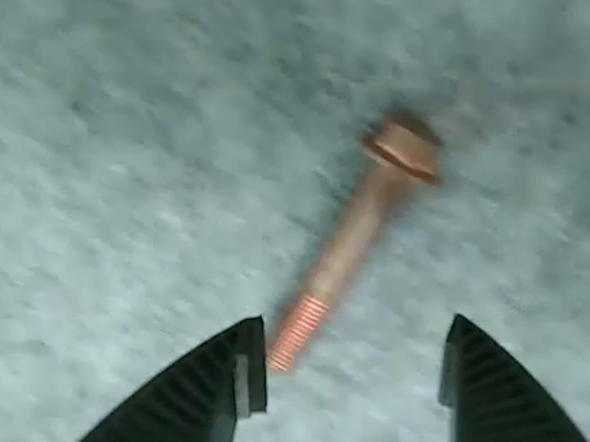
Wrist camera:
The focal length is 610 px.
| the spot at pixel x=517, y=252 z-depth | 15.6 cm |
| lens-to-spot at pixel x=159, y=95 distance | 14.8 cm |
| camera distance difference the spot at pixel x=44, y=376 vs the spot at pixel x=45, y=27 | 3.4 cm |
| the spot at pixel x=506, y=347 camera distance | 16.6 cm |
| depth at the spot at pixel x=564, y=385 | 16.8 cm |
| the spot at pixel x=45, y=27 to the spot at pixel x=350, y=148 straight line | 7.7 cm |
